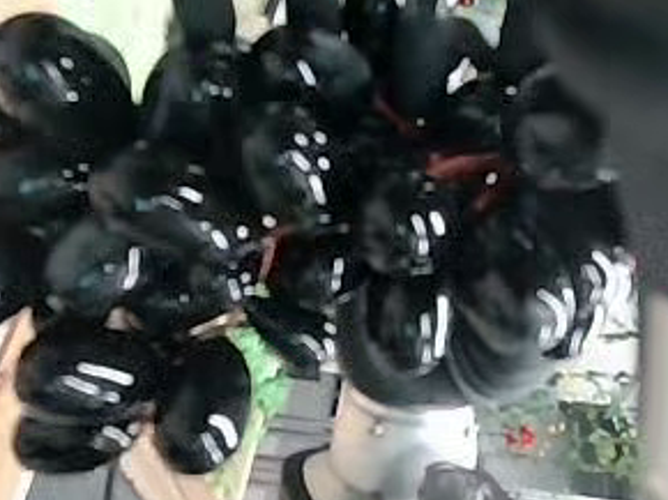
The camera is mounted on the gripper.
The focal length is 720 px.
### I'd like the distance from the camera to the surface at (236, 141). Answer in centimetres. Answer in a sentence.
The distance from the camera to the surface at (236, 141) is 14.3 centimetres.

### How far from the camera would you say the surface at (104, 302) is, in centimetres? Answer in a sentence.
The z-distance from the camera to the surface at (104, 302) is 14.9 centimetres.

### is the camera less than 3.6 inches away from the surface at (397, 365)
no

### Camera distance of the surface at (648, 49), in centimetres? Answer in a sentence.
Along the camera's viewing axis, the surface at (648, 49) is 6.2 centimetres out.

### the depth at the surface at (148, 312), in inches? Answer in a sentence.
The range from the camera to the surface at (148, 312) is 6.0 inches.

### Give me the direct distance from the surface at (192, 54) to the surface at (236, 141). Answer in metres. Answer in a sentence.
Taking depth into account, the surface at (192, 54) and the surface at (236, 141) are 0.020 metres apart.

